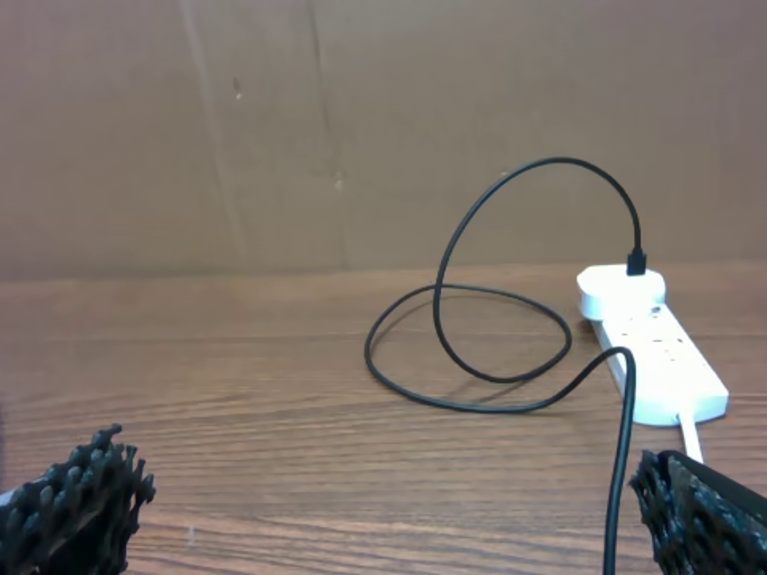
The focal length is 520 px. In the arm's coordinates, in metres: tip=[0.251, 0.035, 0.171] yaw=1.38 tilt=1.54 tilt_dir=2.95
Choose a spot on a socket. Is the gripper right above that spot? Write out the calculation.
Socket: at (667, 360)
Where the gripper would land: below the picture
Gap right in the picture ≈ 0.186 m
Gap up in the picture ≈ 0.254 m
Picture right, in the arm's axes = (cos(yaw), sin(yaw)) = (cos(1.38), sin(1.38)) = (0.190, 0.982)
Picture up, in the arm's axes = (-sin(yaw), cos(yaw)) = (-0.982, 0.190)
Move = gap right · picture right + gap up · picture up = 0.186 · (0.190, 0.982) + 0.254 · (-0.982, 0.190) = (-0.214, 0.231) m
Goal = tip + move = (0.251, 0.035) + (-0.214, 0.231) = (0.037, 0.266) m
Length of the move = √((-0.214)² + 0.231²) = 0.315 m
Lined up (within 0.02 m)? 0.315 ≥ 0.02, so no
